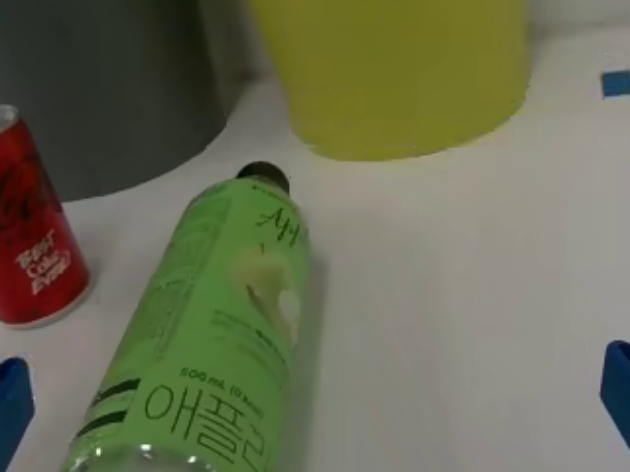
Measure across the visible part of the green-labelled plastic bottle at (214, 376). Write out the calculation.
True span ≈ 6.3 cm
Endpoints: (115, 354), (292, 393)
Span in pixels = √((292 − 115)² + (393 − 354)²) = 181 px
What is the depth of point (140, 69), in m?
0.505
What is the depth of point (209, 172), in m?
0.520
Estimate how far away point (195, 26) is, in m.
0.550
